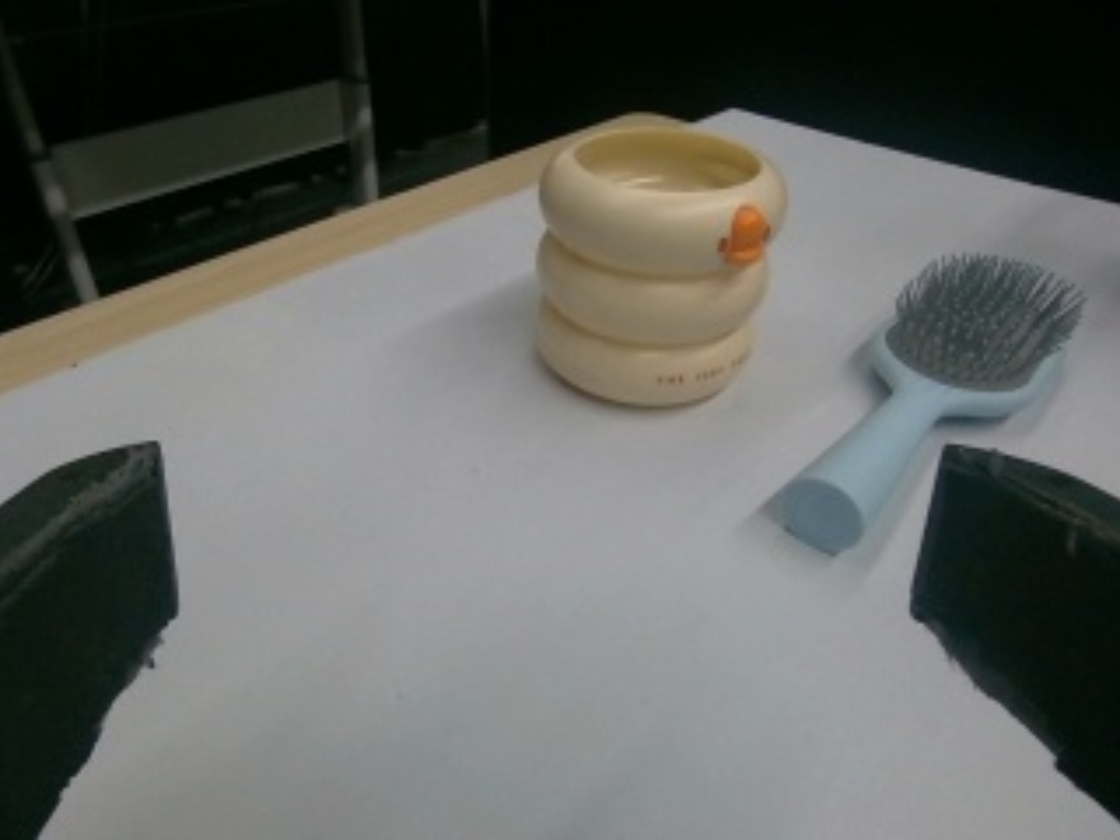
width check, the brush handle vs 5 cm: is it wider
No
